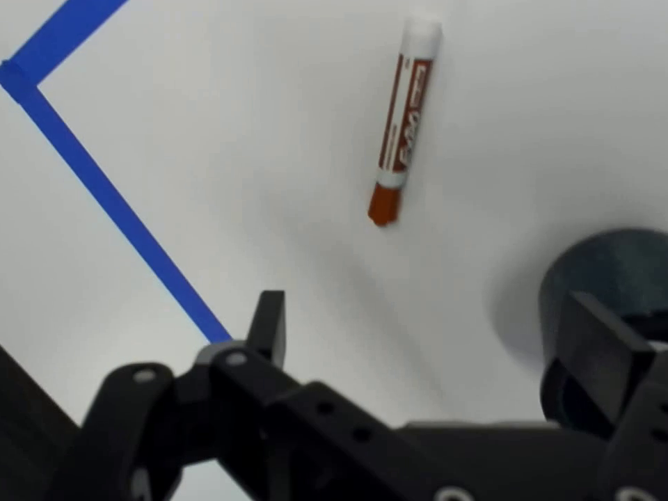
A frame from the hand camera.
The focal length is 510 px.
The z-distance from the camera to the sharpie at (405, 120) is 0.284 m.
Looking through the camera, point (376, 130) is about 0.300 m away.
In camera coordinates, point (534, 79) has a depth of 0.265 m.
In the comparison between point (239, 355) and point (124, 140), the closer to the camera is point (239, 355).
